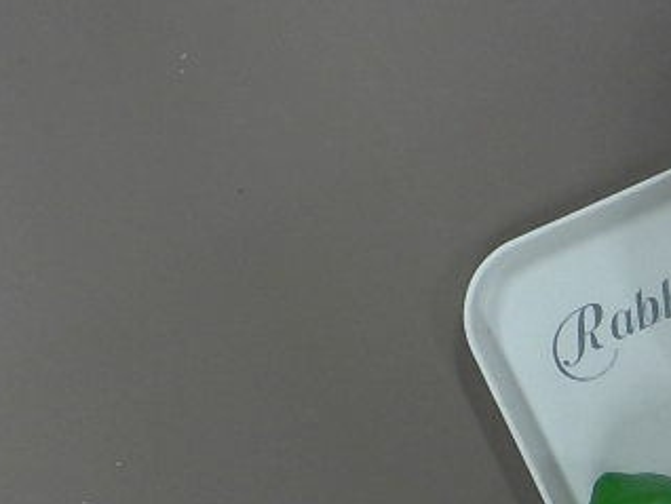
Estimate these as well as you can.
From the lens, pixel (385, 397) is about 0.42 meters away.
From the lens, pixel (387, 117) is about 0.43 meters away.
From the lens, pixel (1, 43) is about 0.45 meters away.
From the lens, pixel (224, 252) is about 0.43 meters away.
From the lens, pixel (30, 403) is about 0.43 meters away.
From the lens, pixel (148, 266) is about 0.43 meters away.
